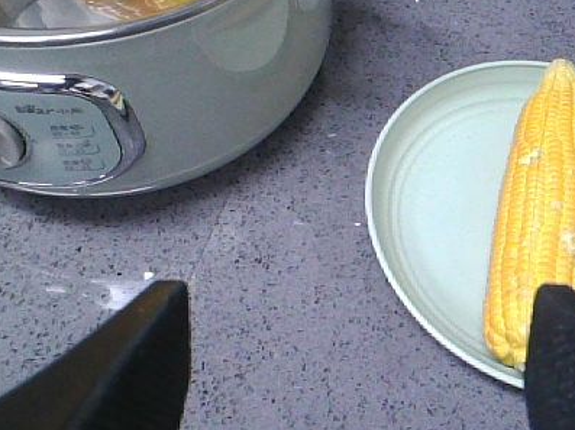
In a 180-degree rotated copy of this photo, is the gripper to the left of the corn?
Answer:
no
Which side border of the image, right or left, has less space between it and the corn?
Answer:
right
